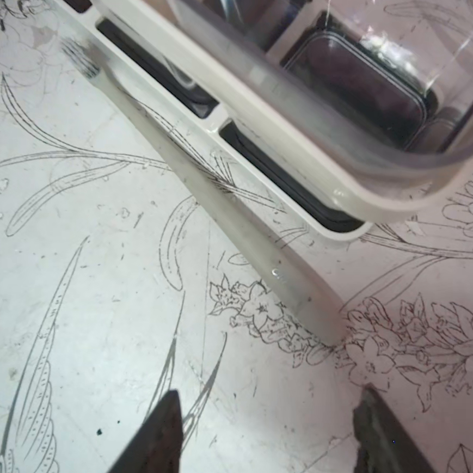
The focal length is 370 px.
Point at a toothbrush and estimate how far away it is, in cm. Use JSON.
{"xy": [295, 283], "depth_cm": 15.7}
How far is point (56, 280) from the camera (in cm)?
17.2
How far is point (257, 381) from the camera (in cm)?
16.1
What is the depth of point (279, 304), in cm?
16.6
